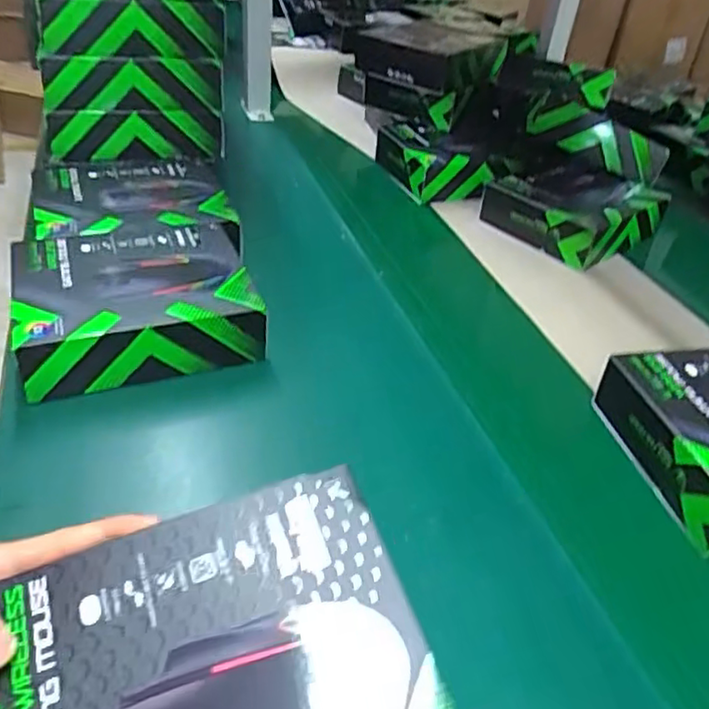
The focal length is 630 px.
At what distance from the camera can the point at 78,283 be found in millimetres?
506

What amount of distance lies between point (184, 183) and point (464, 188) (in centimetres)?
36.7

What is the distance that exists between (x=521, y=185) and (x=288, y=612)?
0.63 m

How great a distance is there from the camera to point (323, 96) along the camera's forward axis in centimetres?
119.2

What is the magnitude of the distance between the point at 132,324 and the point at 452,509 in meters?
0.27

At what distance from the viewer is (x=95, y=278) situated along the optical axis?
0.52m

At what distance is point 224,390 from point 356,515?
24.2 cm

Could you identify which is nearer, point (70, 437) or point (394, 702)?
point (394, 702)

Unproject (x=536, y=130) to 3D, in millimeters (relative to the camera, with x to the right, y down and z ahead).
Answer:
(229, -282, 788)

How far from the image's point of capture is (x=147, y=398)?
0.50 m

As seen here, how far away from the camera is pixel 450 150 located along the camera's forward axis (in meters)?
0.88

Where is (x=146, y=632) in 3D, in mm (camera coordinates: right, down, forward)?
(-84, 113, 261)

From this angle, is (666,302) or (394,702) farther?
(666,302)

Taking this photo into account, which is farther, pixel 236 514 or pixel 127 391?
pixel 127 391

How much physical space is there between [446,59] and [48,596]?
0.83 metres

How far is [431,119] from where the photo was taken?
0.91m

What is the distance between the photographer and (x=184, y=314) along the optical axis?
485 millimetres

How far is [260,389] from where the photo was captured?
508 mm

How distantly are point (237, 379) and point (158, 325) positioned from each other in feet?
0.25

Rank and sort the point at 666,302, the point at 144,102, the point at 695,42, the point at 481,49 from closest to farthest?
the point at 144,102
the point at 666,302
the point at 481,49
the point at 695,42

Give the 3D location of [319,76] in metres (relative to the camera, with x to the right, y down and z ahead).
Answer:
(-0.067, -0.530, 1.196)

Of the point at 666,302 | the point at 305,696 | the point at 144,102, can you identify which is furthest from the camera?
the point at 666,302

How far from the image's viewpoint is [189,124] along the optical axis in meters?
0.71
